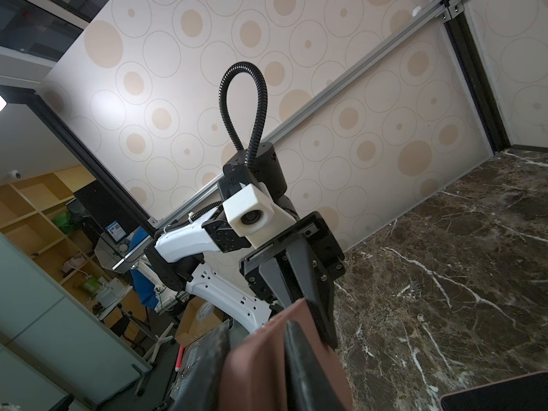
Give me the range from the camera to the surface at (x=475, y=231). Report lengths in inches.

22.0

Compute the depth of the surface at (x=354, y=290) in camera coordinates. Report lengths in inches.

24.9

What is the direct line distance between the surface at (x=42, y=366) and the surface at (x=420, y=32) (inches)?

141.4

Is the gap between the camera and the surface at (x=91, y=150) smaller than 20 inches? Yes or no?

No.

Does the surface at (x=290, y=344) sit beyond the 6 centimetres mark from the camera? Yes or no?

Yes.

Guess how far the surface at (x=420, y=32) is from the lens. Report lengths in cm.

65.1

